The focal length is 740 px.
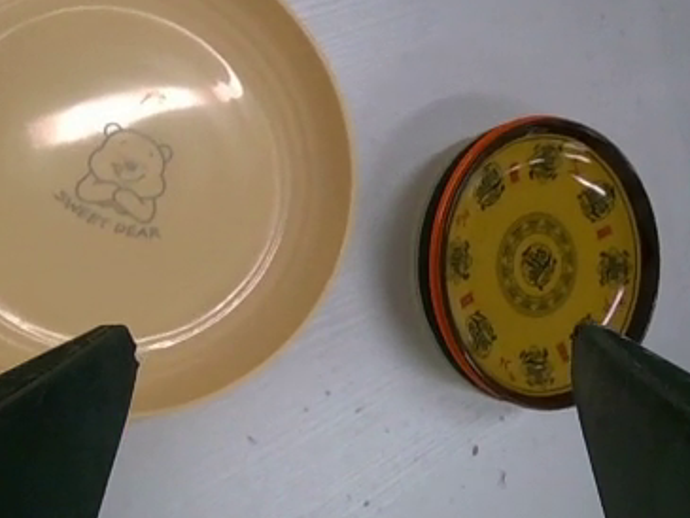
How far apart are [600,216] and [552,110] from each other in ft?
0.225

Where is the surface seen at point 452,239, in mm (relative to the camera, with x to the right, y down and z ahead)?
(52, -10, 355)

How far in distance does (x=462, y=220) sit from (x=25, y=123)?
0.649ft

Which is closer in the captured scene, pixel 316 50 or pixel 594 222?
pixel 316 50

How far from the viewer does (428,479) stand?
39.0 centimetres

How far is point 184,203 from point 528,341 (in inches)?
7.43

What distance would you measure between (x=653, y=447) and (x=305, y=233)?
253 mm

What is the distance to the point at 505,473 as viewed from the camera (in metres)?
0.414

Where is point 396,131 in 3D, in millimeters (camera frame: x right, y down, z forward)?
(26, -65, 377)

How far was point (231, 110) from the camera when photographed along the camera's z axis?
13.30 inches

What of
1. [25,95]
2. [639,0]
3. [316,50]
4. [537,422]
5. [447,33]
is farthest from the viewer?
[639,0]

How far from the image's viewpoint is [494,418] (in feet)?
1.343

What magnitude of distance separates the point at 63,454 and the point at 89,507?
0.016 meters

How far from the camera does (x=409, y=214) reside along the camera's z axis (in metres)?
0.382

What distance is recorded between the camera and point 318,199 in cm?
34.7

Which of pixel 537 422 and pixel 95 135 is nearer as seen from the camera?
pixel 95 135

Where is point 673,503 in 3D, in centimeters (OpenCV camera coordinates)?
(4.5, 3.3, 9.8)

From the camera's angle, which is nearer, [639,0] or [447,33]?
[447,33]

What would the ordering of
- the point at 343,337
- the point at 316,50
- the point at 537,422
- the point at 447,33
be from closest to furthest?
the point at 316,50, the point at 343,337, the point at 447,33, the point at 537,422

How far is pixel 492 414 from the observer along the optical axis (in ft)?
1.341

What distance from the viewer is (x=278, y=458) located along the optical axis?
0.351 metres

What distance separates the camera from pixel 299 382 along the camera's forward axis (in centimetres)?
35.6

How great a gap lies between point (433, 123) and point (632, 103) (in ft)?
0.494
